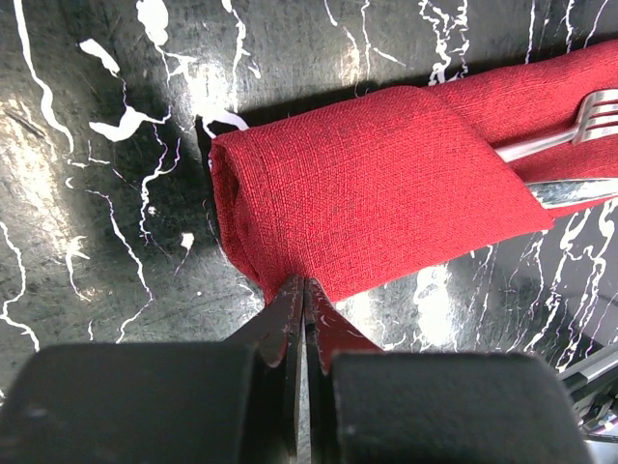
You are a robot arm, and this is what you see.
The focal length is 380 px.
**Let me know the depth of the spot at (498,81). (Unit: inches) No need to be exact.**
6 inches

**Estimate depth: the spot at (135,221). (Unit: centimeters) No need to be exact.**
14 centimeters

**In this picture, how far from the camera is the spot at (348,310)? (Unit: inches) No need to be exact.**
8 inches

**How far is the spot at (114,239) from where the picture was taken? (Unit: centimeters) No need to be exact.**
14 centimeters

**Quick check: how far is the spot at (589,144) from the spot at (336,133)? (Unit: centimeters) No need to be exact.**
16 centimeters

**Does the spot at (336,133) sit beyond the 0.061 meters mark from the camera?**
yep

